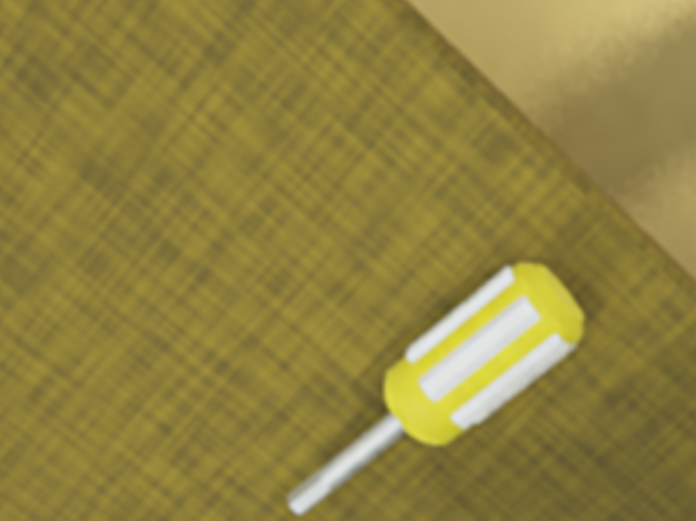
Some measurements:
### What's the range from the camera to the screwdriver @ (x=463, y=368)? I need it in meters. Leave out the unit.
0.192

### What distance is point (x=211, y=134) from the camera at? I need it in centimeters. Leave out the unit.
21.1

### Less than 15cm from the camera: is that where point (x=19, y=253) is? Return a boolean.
False

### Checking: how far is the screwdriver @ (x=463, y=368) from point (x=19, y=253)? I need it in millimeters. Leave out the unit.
101

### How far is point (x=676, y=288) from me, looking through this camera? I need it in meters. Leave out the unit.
0.202

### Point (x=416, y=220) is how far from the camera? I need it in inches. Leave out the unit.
8.2

